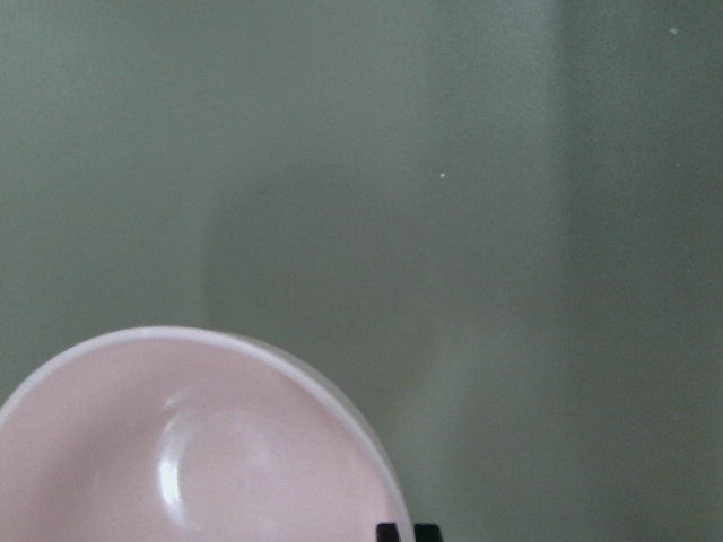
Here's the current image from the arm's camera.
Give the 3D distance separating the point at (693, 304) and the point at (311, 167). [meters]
0.192
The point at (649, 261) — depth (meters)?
0.227
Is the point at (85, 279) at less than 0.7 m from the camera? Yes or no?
yes
